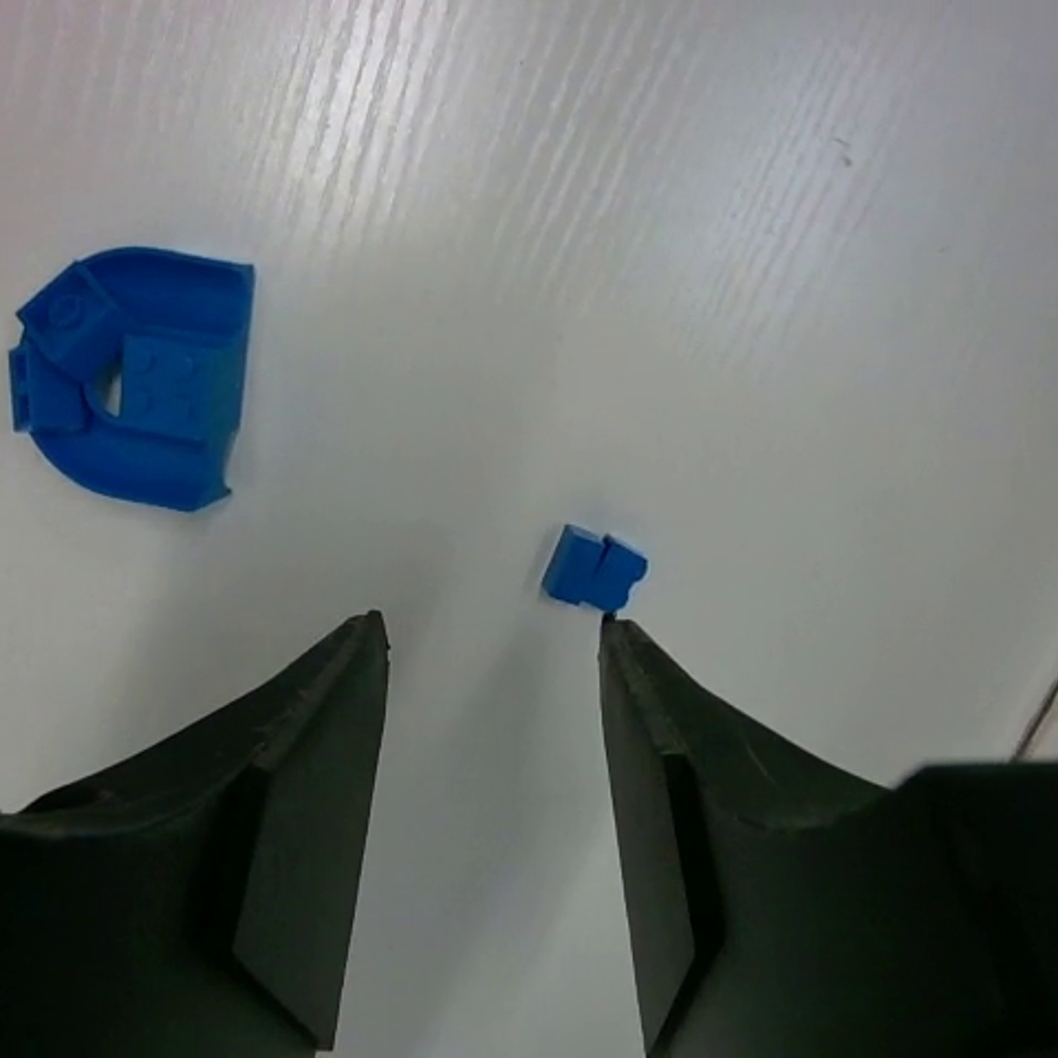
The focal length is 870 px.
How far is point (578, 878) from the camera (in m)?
0.23
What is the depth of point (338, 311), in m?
0.18
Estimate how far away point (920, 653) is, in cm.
22.9
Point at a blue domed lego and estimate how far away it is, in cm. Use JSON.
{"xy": [150, 318], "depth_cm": 16.6}
